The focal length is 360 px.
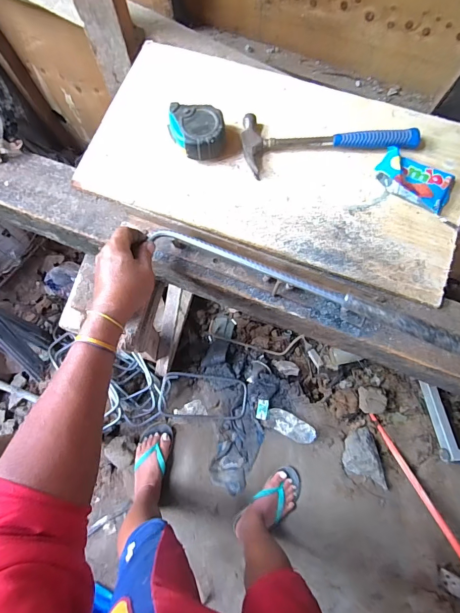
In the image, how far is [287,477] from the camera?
1.176 m

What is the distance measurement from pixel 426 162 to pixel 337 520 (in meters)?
1.081

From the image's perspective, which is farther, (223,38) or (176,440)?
(176,440)

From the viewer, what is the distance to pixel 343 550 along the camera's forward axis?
3.665ft

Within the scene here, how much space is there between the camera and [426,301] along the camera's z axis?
50.1 cm

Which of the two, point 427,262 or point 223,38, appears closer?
point 427,262

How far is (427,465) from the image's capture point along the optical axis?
1178 millimetres

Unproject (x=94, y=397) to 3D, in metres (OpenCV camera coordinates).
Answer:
(-0.136, 0.092, 0.357)

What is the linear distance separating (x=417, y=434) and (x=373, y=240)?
988mm

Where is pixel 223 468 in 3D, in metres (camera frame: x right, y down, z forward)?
(-0.021, 0.545, 1.197)

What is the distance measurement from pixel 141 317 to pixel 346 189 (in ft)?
1.332

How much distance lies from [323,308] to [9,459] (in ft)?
1.307

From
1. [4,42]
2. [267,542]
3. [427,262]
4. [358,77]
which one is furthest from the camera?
[4,42]

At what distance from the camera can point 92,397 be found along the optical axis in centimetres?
35.4

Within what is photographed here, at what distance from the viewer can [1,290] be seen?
1.191 m

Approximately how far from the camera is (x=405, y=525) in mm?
1132

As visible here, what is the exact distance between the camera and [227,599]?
109.4cm

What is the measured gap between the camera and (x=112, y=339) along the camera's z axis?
1.292 feet

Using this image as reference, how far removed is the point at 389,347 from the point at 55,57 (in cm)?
120.9

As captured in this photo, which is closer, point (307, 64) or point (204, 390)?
point (307, 64)

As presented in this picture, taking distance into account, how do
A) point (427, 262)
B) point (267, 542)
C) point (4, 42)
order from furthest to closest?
point (4, 42) → point (267, 542) → point (427, 262)

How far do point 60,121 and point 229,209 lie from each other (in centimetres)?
118.0

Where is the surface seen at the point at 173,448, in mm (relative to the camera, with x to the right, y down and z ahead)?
(-189, 480, 1199)
